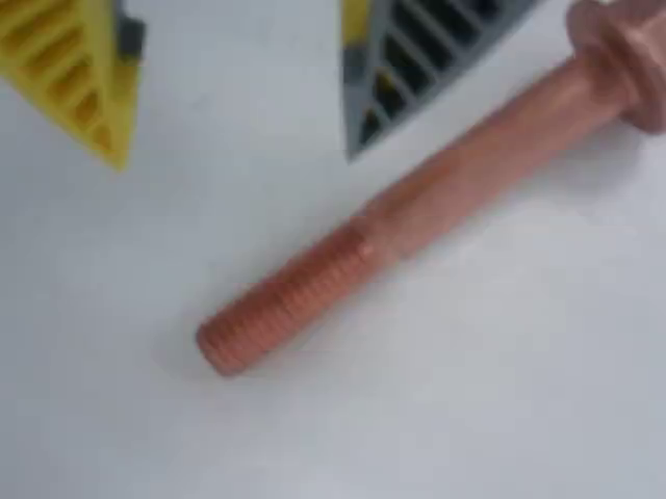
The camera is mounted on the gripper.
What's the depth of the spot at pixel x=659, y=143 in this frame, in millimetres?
161 millimetres

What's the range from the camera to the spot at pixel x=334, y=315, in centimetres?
15.8 centimetres

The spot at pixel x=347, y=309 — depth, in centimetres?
15.8 centimetres

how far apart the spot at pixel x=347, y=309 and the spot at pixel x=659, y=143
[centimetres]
12.0 centimetres

